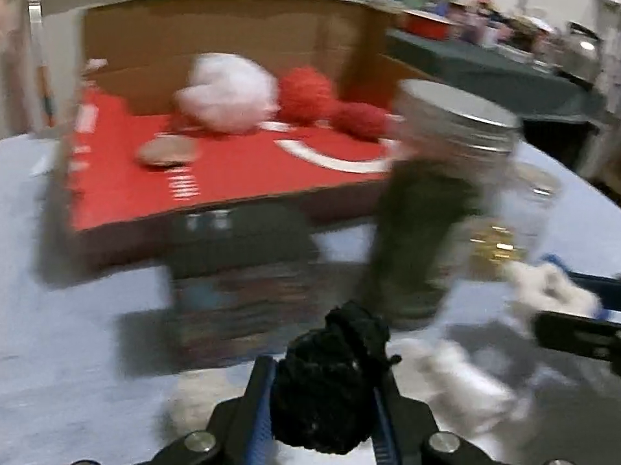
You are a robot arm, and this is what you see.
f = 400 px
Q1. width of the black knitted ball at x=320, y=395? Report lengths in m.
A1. That'd be about 0.027 m.

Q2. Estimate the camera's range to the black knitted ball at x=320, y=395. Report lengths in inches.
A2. Close to 3.8 in.

